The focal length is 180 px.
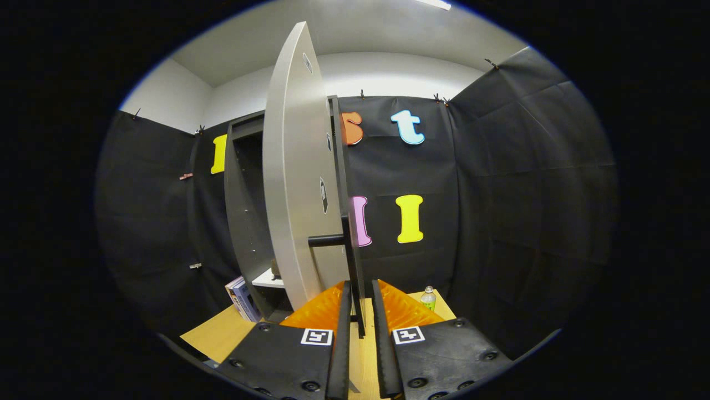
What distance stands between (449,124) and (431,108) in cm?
17.3

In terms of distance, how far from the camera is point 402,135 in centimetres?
95.2

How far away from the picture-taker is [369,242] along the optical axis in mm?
976

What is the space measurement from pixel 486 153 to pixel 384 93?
0.784m

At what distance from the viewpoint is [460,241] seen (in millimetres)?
985

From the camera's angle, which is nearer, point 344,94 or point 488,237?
point 488,237

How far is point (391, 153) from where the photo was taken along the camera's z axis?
3.169 feet

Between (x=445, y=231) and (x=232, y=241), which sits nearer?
(x=232, y=241)

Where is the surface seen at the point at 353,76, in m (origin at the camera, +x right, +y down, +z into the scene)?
(-0.046, -1.073, 0.983)

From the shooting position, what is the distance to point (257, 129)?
45.7 cm

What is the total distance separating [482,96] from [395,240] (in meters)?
1.062

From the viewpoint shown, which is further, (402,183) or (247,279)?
(402,183)

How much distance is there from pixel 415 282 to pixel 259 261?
88.9cm

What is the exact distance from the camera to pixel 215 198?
906mm

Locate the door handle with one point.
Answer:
(350,244)

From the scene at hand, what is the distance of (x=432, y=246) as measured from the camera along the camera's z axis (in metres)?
0.999

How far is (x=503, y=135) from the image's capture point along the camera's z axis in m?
0.583

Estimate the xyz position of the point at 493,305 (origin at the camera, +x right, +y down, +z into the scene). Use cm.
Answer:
(72.0, 60.3, 62.6)
